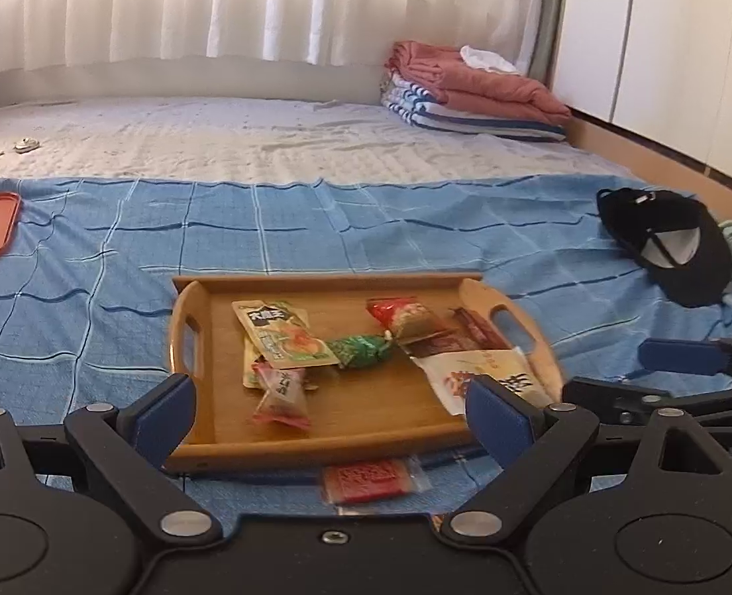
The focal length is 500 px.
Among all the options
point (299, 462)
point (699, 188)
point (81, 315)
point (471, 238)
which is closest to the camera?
point (299, 462)

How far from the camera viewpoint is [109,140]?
40.29 inches

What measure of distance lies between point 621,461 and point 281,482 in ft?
0.998

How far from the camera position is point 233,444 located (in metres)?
0.342

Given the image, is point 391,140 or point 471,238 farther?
point 391,140

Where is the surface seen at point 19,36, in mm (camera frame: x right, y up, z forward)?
(-1163, 862, 1189)

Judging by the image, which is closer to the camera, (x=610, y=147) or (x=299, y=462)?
(x=299, y=462)

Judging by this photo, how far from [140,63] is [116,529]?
1733 mm

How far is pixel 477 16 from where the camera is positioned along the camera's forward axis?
1664 mm

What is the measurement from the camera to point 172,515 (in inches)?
2.44

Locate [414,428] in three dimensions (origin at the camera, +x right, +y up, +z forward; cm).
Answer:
(4.1, -11.0, 40.7)

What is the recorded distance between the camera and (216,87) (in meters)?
1.534

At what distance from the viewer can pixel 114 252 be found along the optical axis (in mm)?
556

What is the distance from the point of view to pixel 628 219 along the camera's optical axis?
2.640 ft

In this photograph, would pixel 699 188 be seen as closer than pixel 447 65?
Yes

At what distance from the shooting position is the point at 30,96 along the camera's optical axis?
1317mm

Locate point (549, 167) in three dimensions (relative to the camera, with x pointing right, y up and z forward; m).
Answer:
(0.506, 0.345, 1.257)

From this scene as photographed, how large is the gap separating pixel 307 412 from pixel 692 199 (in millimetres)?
746

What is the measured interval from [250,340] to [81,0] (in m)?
1.493

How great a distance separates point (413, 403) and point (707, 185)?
1.152 m

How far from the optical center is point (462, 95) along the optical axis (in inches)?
54.81

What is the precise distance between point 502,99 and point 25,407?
4.867 feet

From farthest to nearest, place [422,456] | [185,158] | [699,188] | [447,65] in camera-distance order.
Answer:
1. [447,65]
2. [699,188]
3. [185,158]
4. [422,456]
